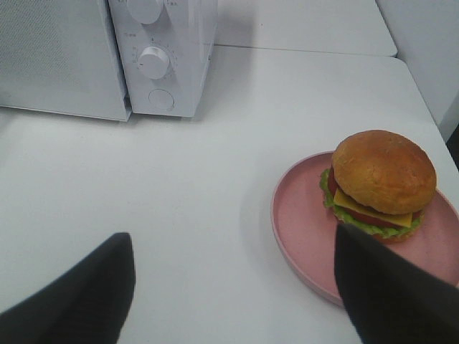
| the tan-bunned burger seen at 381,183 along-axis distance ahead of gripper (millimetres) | 225 |
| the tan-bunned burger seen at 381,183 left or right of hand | right |
